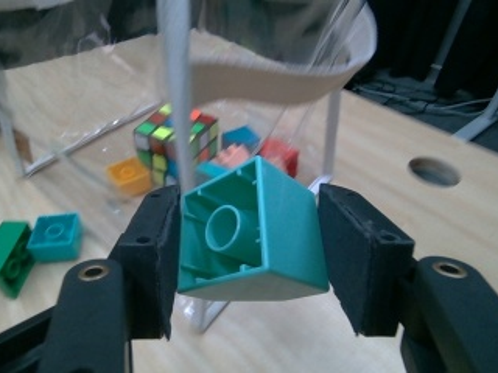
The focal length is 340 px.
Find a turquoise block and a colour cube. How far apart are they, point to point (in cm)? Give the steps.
Turquoise block: at (55, 243), depth ≈ 24.9 cm
Colour cube: at (153, 132), depth ≈ 29.6 cm
Gap in the image plane ≈ 10.9 cm
Depth gap = 29.6 − 24.9 = 4.7 cm
Distance = √(gap in the image plane² + depth gap²) = √(10.9² + 4.7²) = 11.9 cm
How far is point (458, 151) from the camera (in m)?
0.381
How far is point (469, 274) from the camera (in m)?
0.062
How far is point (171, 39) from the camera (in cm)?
11.1
